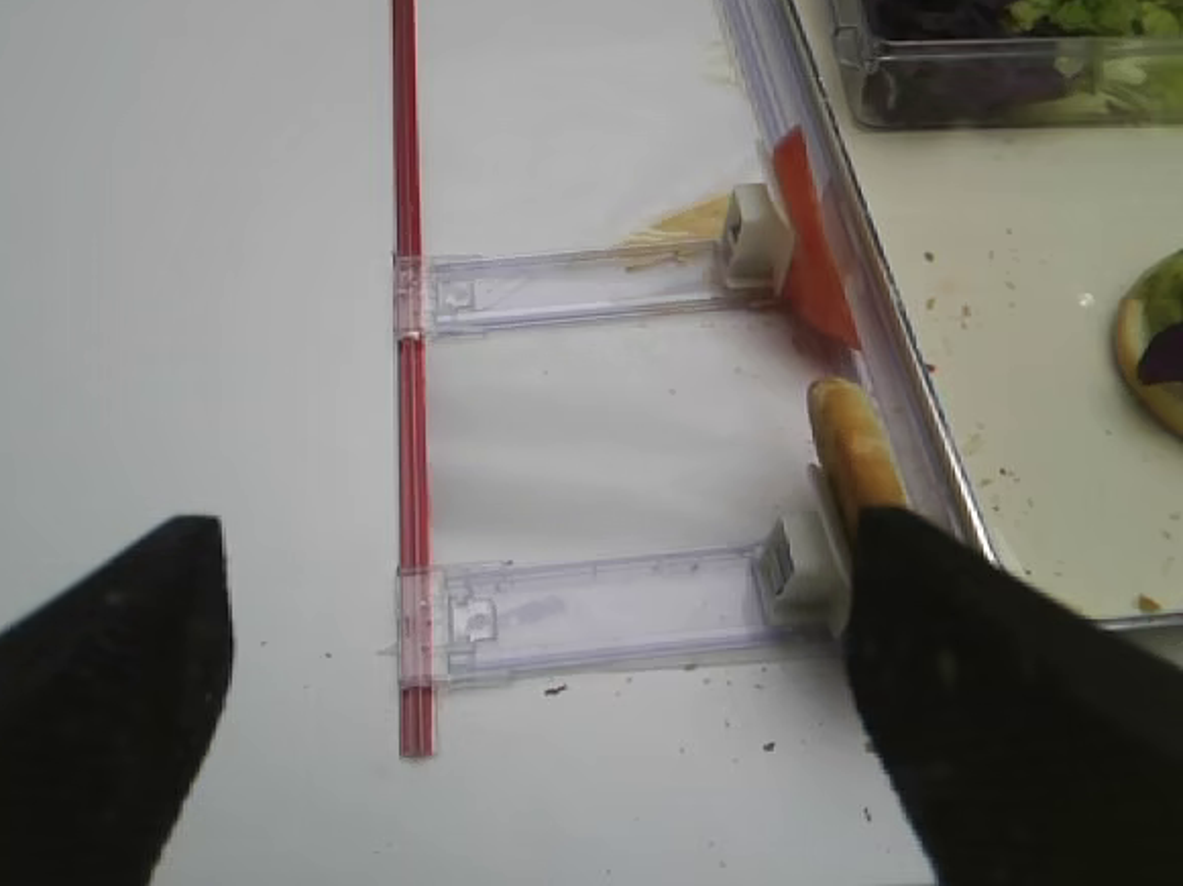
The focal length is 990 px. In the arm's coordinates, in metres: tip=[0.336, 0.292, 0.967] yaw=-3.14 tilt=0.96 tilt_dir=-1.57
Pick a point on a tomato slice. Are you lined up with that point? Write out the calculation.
Tomato slice: at (813, 255)
Where the gripper would land if it went straight down: (529, 843)
Gap right in the image ≈ 0.104 m
Gap up in the image ≈ 0.186 m
Image right, in the arm's axes = (cos(yaw), sin(yaw)) = (cos(-3.14), sin(-3.14)) = (-1.000, -0.002)
Image up, in the arm's axes = (-sin(yaw), cos(yaw)) = (0.002, -1.000)
Move = gap right × image right + gap up × image up = 0.104 × (-1.000, -0.002) + 0.186 × (0.002, -1.000) = (-0.104, -0.186) m
Goal = tip + move = (0.336, 0.292) + (-0.104, -0.186) = (0.232, 0.106) m
Length of the move = √((-0.104)² + (-0.186)²) = 0.213 m
Lined up (within 0.02 m)? 0.213 ≥ 0.02, so no
